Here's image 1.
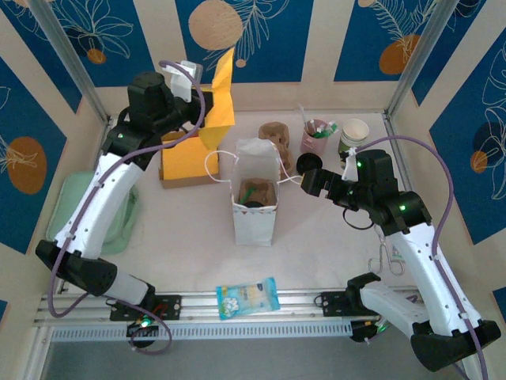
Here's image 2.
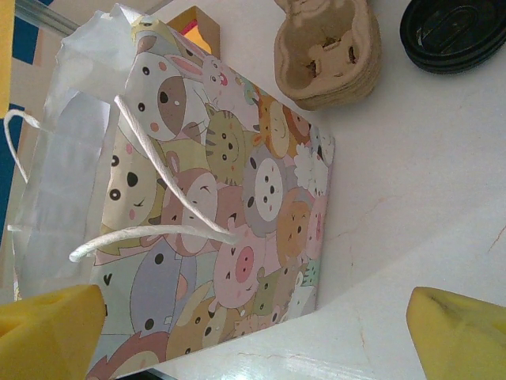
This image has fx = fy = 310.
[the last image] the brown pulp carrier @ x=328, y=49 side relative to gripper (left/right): right
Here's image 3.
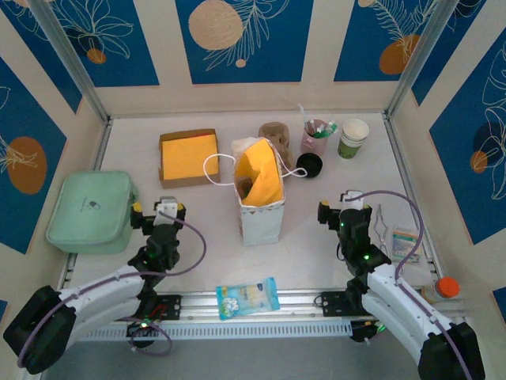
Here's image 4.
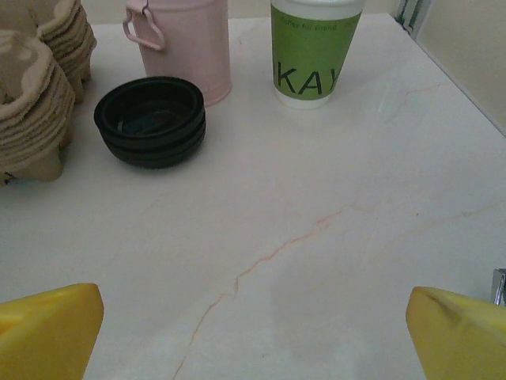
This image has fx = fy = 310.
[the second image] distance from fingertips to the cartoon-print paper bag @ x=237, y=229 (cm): 11
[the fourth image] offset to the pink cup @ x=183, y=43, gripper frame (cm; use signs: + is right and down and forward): [-6, -6, +23]
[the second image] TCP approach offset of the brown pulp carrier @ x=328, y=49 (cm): 31
